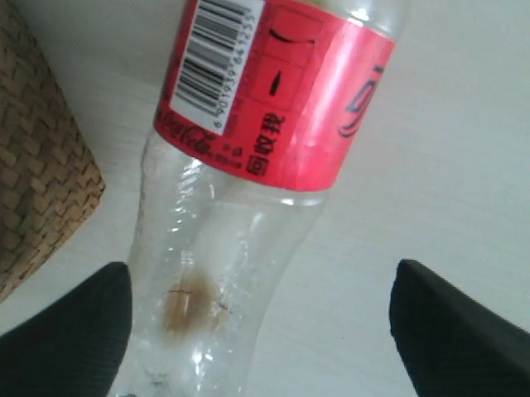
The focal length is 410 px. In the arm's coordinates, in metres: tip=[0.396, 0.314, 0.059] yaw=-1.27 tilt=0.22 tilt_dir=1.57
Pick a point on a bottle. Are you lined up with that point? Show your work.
Bottle: pixel (240, 165)
Where the gripper would land: (286, 223)
Gap right in the picture ≈ -0.006 m
Gap up in the picture ≈ 0.038 m
Picture right, in the arm's axes = (cos(yaw), sin(yaw)) = (cos(-1.27), sin(-1.27)) = (0.296, -0.955)
Picture up, in the arm's axes = (-sin(yaw), cos(yaw)) = (0.955, 0.296)
Move = gap right × picture right + gap up × picture up = -0.006 × (0.296, -0.955) + 0.038 × (0.955, 0.296) = (0.035, 0.017) m
New position = tip + move = (0.396, 0.314) + (0.035, 0.017) = (0.431, 0.331) m
Length of the move = √(0.035² + 0.017²) = 0.039 m
Lined up (within 0.02 m)? 0.039 ≥ 0.02, so no
